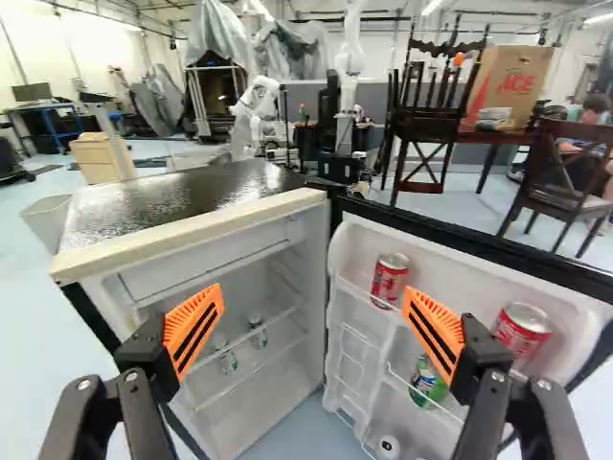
**Question:** Camera-to-surface at (66, 199) range? Use metres. A rough figure will do.
**Answer:** 1.6 metres.

**Question:** What's the camera depth reading for the hinge seen at (337, 192)? Use metres. A rough figure will do.
**Answer:** 0.5 metres.

**Question:** Ranking the surface at (199, 33) and the surface at (400, 198) by distance from the camera, which comes out farther?
**Answer:** The surface at (199, 33).

**Question:** Taking the surface at (526, 224) as the closer one, how much farther is the surface at (86, 139)? Use metres. A rough figure will do.
**Answer:** 0.5 metres.

